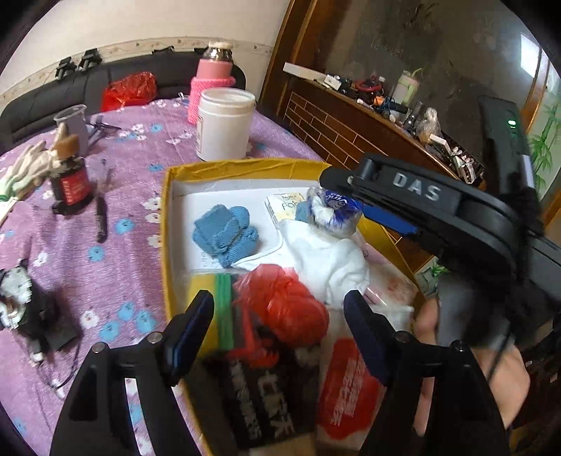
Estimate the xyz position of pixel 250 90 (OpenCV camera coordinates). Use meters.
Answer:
(-0.232, -1.179, 1.448)

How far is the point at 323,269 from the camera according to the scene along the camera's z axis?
6.29 inches

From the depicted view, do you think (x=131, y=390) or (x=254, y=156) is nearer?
(x=131, y=390)

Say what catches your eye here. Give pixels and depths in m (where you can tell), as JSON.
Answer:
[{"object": "pink sleeved bottle", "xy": [212, 84], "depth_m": 0.322}, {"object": "black pen", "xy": [101, 219], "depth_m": 0.189}, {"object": "red plastic bag", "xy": [284, 298], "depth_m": 0.132}, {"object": "red label", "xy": [72, 179]}, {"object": "white tub", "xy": [224, 122], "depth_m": 0.263}, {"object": "white cloth", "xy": [326, 259], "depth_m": 0.162}]

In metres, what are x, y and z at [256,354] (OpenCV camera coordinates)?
(-0.015, 0.076, 0.122)

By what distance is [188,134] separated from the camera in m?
0.355

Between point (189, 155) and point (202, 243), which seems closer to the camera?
point (202, 243)

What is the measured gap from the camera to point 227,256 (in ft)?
0.607

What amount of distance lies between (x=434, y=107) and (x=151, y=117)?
101.3 centimetres

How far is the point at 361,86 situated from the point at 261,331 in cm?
107.6

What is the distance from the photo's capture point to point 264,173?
28.0 cm

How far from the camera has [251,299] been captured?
137 millimetres

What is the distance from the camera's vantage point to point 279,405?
4.03 inches

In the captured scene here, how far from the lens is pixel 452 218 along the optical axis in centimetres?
6.2

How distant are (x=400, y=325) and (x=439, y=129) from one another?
842 mm

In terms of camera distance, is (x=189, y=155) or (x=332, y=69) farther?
(x=332, y=69)

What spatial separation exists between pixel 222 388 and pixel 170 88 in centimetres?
145.1

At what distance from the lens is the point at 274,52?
110.3 cm
